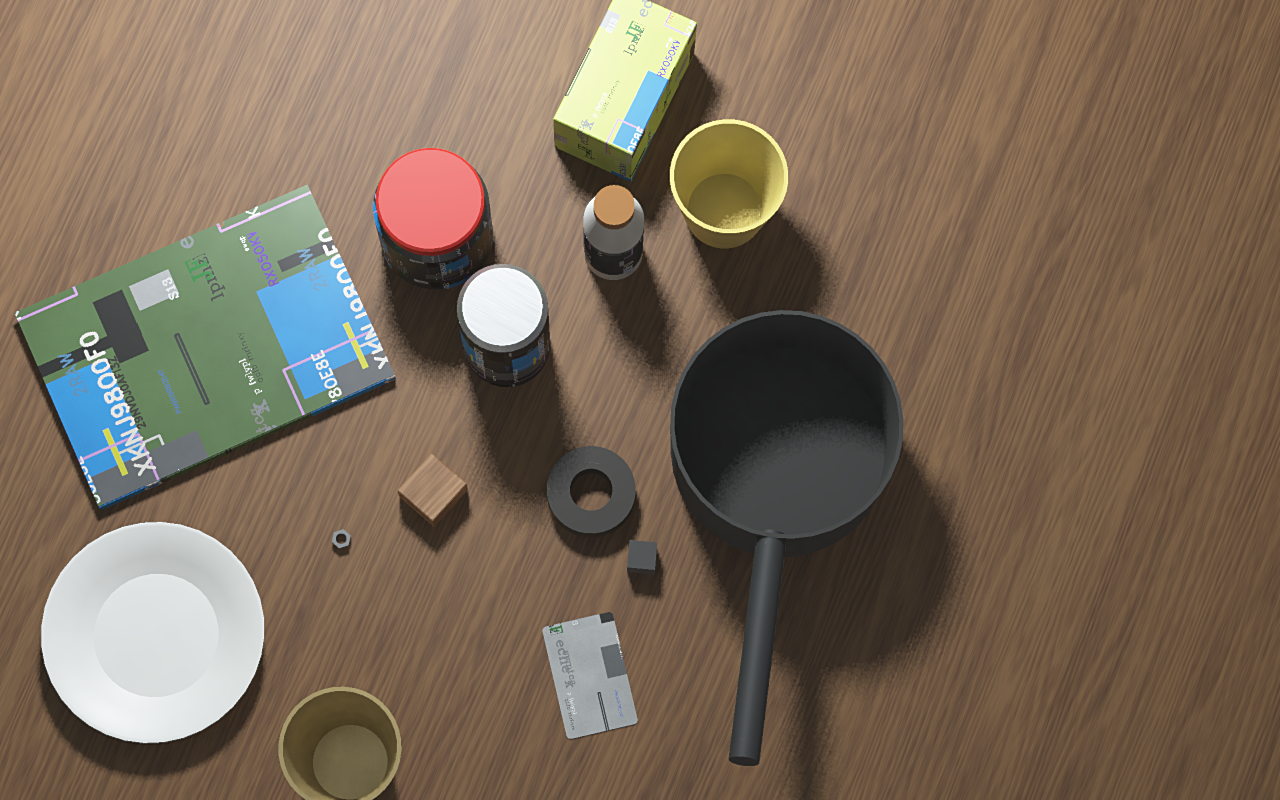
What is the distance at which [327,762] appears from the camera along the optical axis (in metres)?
2.333

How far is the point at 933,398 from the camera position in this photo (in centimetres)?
240.4

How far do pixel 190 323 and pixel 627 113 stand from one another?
0.367 meters

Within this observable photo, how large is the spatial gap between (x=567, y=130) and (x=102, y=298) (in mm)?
375

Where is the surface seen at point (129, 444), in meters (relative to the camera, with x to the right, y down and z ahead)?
(-0.383, 0.033, 2.376)

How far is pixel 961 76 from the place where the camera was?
2460 mm

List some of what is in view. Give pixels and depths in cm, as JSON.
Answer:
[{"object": "block", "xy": [432, 490], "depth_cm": 235.7}, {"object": "cup", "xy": [728, 181], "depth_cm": 243.5}]

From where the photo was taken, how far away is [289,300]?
2402mm

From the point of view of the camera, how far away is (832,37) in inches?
97.07

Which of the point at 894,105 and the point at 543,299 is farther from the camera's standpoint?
the point at 894,105

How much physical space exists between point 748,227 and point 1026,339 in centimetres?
24.2

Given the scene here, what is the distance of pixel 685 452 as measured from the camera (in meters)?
2.388

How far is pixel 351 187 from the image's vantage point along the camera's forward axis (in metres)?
2.434

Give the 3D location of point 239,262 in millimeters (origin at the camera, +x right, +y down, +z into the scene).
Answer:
(-305, -105, 2408)

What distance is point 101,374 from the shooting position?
238.8 cm

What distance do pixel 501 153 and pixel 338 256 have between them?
0.150 m
